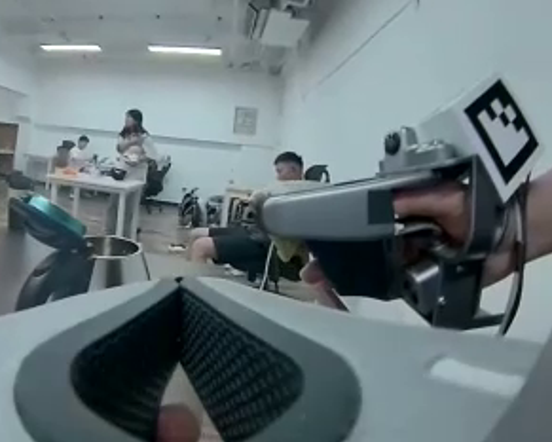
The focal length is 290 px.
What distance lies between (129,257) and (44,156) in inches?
234.27

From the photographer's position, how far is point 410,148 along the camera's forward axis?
0.659ft

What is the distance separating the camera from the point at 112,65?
4.421 m

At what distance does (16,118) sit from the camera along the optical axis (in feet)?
13.668

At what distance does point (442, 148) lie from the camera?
0.176m

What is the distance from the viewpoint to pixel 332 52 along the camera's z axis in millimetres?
2913

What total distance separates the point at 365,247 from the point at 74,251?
27.5 cm

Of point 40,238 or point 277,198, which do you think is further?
point 40,238

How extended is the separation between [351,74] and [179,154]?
3.787 m

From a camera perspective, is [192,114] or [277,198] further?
[192,114]

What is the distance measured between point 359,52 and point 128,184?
2.548 meters

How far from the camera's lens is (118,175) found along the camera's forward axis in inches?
107.02

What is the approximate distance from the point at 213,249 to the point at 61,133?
4764 mm

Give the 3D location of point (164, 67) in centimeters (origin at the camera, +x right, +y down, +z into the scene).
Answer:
(-209.7, -299.7, 477.3)

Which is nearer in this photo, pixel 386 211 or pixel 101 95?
pixel 386 211

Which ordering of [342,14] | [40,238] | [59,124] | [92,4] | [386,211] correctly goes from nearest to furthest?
[386,211] < [40,238] < [342,14] < [92,4] < [59,124]

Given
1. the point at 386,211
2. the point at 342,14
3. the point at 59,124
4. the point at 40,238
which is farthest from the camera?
the point at 59,124

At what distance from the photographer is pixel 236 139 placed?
543.0 centimetres

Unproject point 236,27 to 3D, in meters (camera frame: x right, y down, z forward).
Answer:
(-0.466, -2.976, 3.801)

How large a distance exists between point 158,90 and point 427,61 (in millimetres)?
4868

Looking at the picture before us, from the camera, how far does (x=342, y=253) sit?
0.216 metres

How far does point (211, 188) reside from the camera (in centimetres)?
553.2

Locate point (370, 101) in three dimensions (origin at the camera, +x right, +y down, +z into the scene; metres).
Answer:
(0.794, -0.899, 2.216)
